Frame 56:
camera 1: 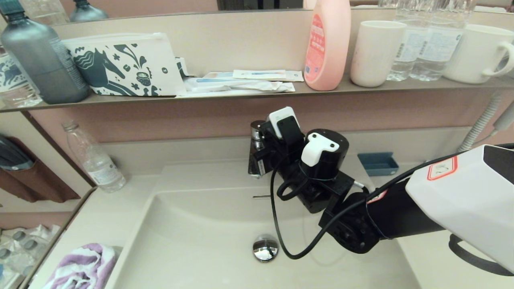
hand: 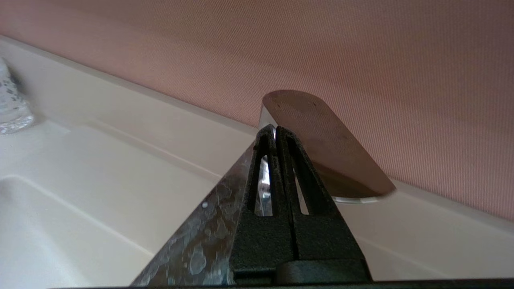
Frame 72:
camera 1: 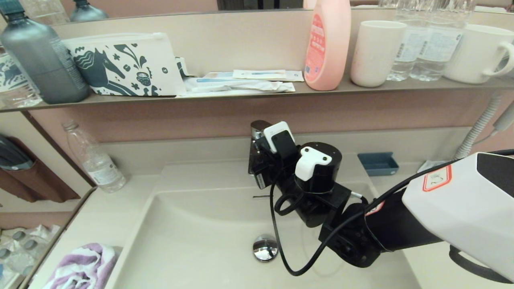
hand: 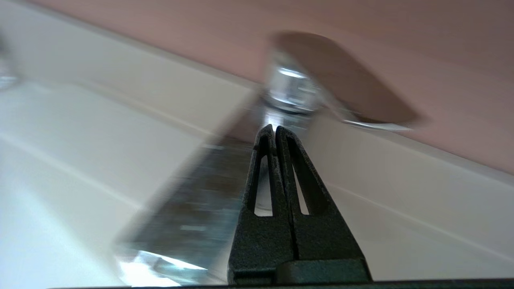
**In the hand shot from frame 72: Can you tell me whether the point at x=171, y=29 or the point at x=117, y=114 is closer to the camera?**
The point at x=171, y=29

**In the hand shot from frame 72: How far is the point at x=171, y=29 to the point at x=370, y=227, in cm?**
28.0 cm

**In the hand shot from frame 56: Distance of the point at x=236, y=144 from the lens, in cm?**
27.5 cm

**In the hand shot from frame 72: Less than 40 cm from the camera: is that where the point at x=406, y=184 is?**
Yes

